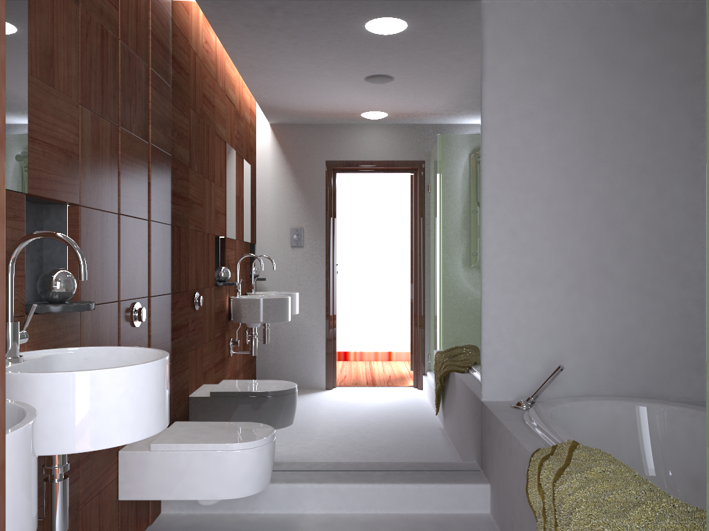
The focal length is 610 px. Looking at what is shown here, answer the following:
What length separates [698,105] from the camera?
287cm

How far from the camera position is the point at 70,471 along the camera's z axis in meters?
1.85

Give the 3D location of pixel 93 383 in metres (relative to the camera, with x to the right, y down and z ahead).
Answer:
(-0.54, 0.24, 1.27)

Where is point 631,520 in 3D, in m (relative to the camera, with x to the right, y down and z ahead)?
(0.64, 0.59, 1.41)

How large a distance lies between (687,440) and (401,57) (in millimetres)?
2076

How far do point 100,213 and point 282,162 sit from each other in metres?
0.99

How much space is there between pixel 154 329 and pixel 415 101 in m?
1.55

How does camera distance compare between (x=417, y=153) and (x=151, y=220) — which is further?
(x=417, y=153)

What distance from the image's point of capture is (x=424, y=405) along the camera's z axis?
285cm

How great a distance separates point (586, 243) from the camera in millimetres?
2866

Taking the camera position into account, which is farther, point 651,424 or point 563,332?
point 563,332

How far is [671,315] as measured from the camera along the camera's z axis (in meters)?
2.87

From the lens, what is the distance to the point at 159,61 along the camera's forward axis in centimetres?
266

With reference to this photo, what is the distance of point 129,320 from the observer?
91.4 inches

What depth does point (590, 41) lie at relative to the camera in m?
2.87

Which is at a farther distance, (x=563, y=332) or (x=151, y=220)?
(x=563, y=332)

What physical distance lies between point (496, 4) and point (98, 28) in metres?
1.77

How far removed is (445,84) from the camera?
2.85 m

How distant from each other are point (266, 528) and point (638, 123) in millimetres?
2451

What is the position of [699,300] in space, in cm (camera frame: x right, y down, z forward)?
(161, 16, 287)

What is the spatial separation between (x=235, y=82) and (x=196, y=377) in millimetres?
1382
